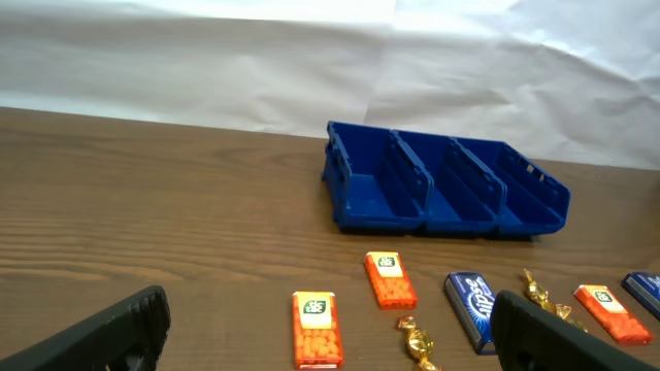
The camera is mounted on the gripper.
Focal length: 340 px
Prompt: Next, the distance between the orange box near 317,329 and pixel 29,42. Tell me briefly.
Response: My estimate is 0.586 meters.

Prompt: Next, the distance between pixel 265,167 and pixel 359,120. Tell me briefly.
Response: My estimate is 0.220 meters.

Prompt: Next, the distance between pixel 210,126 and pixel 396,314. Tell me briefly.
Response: My estimate is 0.454 meters.

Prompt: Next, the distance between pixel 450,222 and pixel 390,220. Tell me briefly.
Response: My estimate is 0.077 meters.

